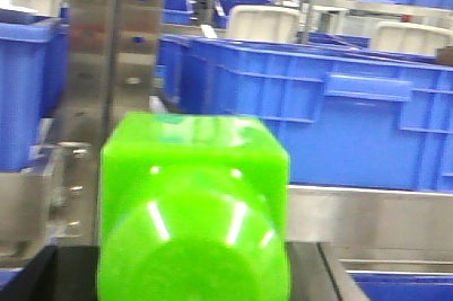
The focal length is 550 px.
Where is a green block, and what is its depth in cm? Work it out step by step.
Position in the image: (192, 215)
Edges: (97, 264), (288, 264)
Size in pixels = 288 - 97 = 191 px
Real size ~ 3.0 cm
Depth = focal length * real size / size in pixels = 550 * 3.0 / 191 = 8.6 cm
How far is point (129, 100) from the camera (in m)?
0.690
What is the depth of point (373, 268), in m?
0.700
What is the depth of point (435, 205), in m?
0.681
